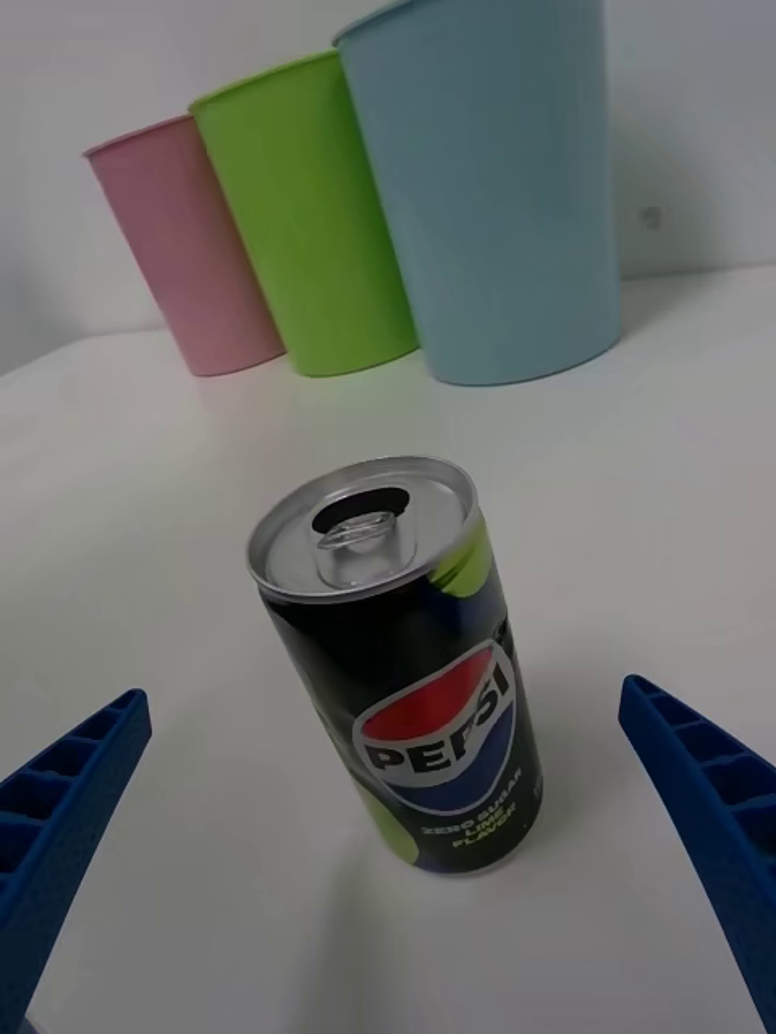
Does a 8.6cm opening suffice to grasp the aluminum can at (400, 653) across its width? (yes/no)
yes
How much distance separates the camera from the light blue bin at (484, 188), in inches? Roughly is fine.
14in
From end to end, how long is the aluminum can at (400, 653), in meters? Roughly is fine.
0.11m
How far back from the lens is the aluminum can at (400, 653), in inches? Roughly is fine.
5in
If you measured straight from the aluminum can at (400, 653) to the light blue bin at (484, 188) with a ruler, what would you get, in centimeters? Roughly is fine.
33cm
